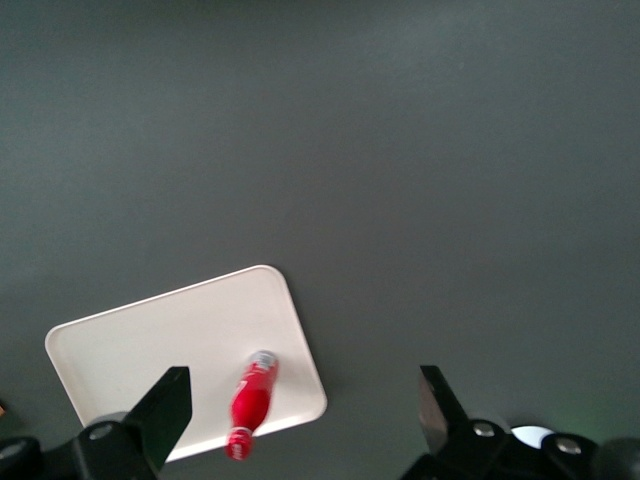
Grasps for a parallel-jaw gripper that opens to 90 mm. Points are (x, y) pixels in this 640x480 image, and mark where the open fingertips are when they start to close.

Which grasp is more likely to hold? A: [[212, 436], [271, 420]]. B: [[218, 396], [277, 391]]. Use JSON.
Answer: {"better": "A", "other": "misses"}

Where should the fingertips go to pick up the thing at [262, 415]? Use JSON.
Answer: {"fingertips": [[213, 426], [271, 425]]}

